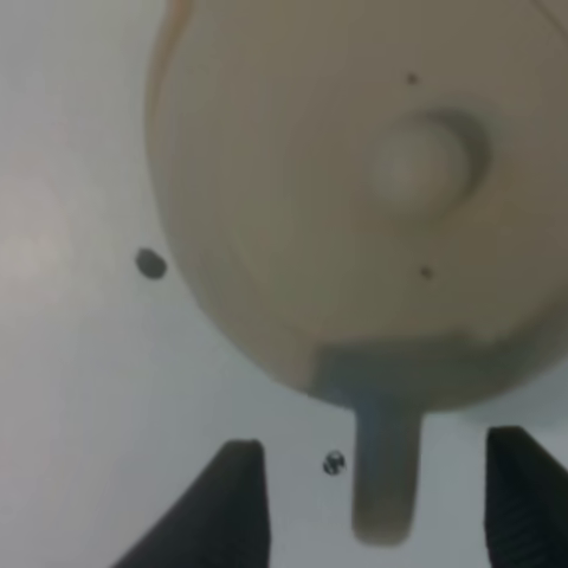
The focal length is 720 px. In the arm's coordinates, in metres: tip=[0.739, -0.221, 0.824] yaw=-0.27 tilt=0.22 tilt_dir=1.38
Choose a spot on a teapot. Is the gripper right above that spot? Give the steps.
Teapot: pixel (394, 178)
Where the gripper would land: (353, 352)
Gap right in the picture: about 0.009 m
Gap up in the picture: about 0.046 m
Picture right, in the arm's axes = (cos(yaw), sin(yaw)) = (cos(-0.27), sin(-0.27)) = (0.964, -0.267)
Picture up, in the arm's axes = (-sin(yaw), cos(yaw)) = (0.267, 0.964)
Move = gap right * picture right + gap up * picture up = 0.009 * (0.964, -0.267) + 0.046 * (0.267, 0.964) = (0.021, 0.042) m
Target = tip + move = (0.739, -0.221) + (0.021, 0.042) = (0.760, -0.179) m
Distance to move = sqrt(0.021^2 + 0.042^2) = 0.047 m
Lined up (within 0.02 m)? 0.047 >= 0.02, so no
